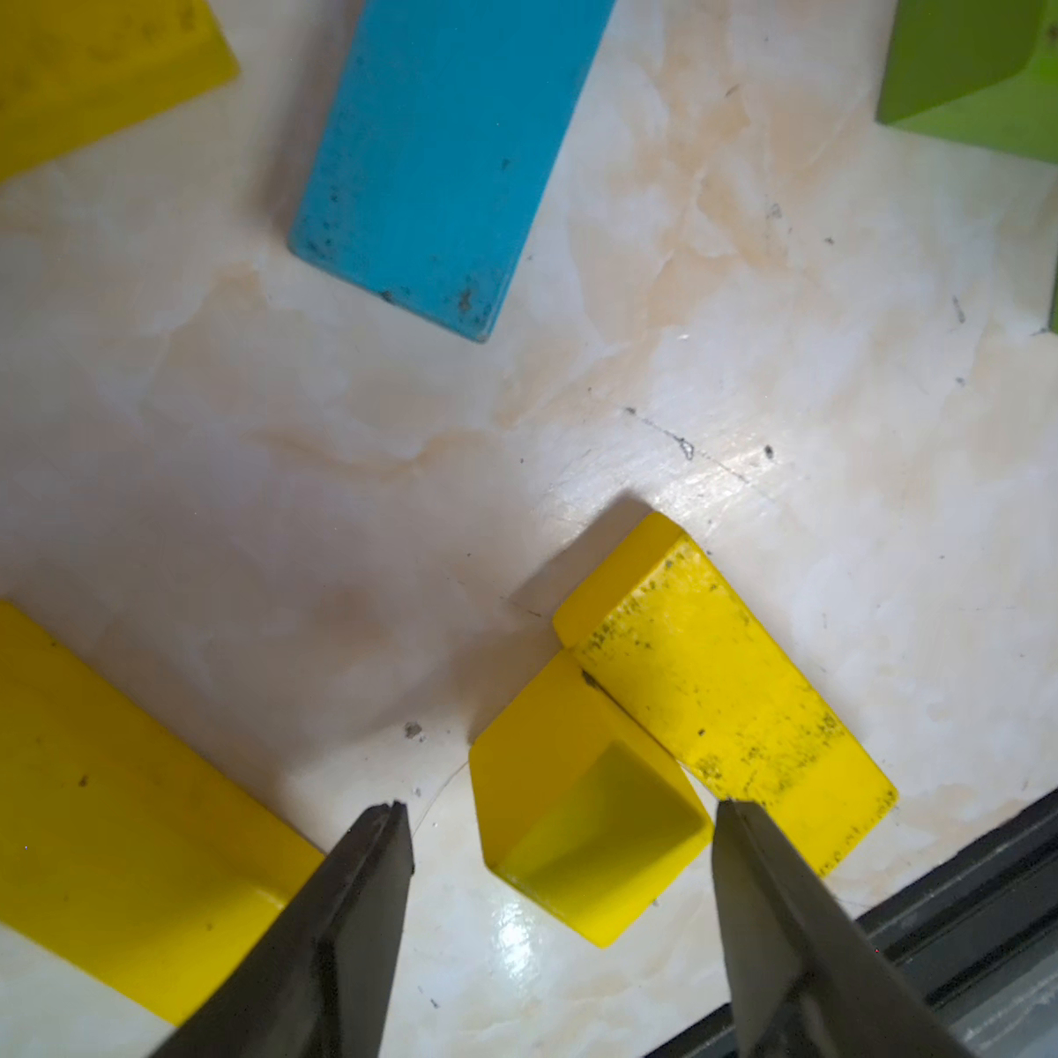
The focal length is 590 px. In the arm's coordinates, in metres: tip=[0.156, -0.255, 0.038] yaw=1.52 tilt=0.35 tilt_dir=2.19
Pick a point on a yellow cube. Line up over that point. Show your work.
Yellow cube: pixel (592, 821)
Where the gripper would land: (555, 836)
Gap right in the image: about 0.006 m
Gap up in the image: about 0.001 m
Image right, in the arm's axes = (cos(yaw), sin(yaw)) = (cos(1.52), sin(1.52)) = (0.051, 0.999)
Image up, in the arm's axes = (-sin(yaw), cos(yaw)) = (-0.999, 0.051)
Move = gap right * image right + gap up * image up = 0.006 * (0.051, 0.999) + 0.001 * (-0.999, 0.051) = (-0.001, 0.006) m
New position = tip + move = (0.156, -0.255) + (-0.001, 0.006) = (0.155, -0.249) m
Length of the move = sqrt((-0.001)^2 + 0.006^2) = 0.006 m
Lined up before moving (within 0.02 m)? 0.006 < 0.02, so yes
